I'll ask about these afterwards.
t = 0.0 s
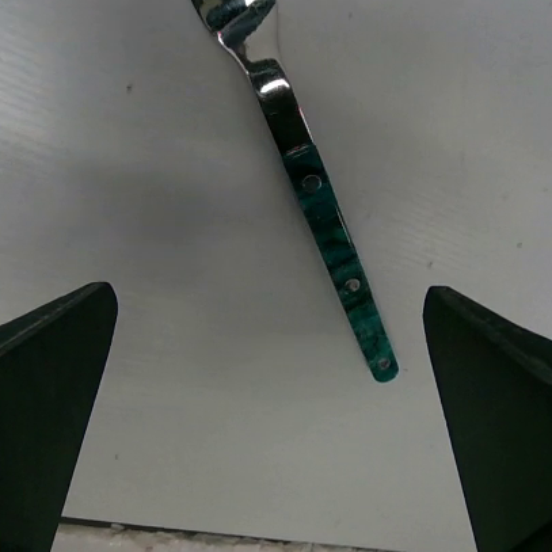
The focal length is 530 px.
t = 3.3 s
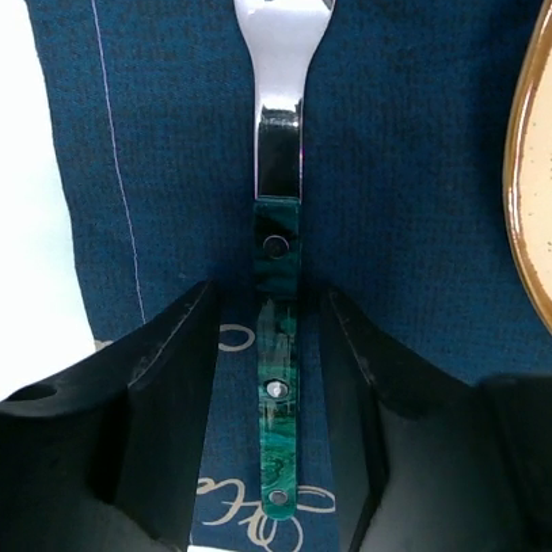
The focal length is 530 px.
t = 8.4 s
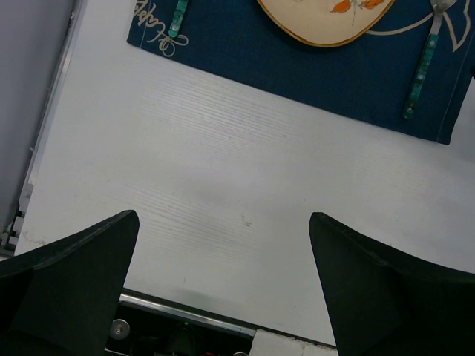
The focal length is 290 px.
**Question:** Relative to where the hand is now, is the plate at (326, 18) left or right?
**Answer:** I'd say right.

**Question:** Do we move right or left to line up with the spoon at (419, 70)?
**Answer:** Hmm, right.

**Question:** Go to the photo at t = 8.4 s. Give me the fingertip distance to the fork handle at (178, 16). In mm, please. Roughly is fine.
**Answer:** About 318 mm straight-line.

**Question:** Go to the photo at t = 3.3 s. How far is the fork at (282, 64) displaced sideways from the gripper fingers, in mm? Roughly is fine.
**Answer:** About 4 mm right.

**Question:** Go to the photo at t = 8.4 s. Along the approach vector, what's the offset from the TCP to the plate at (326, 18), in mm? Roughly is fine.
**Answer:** That'd be 318 mm.

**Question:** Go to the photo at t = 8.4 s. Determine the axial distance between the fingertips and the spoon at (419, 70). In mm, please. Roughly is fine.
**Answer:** The spoon at (419, 70): 284 mm.

